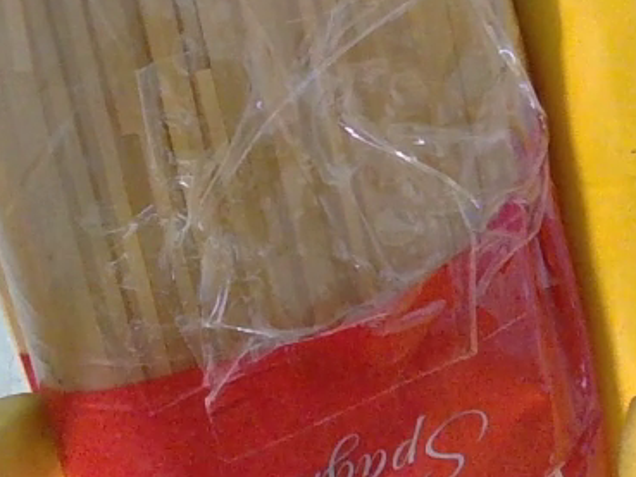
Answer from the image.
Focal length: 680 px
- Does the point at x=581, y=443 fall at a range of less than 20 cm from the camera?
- Yep
